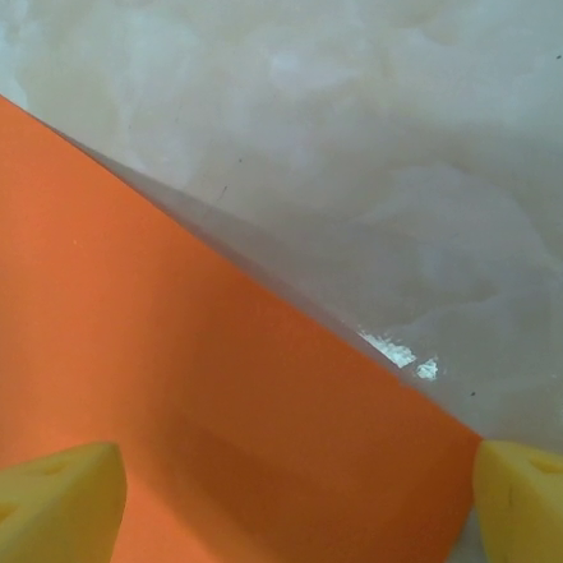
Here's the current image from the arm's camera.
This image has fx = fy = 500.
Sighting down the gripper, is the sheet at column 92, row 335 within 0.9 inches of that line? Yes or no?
No
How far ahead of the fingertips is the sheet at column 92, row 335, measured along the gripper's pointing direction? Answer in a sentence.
Along where the gripper points, the separation between its tips and the sheet at column 92, row 335 is 0.031 meters.
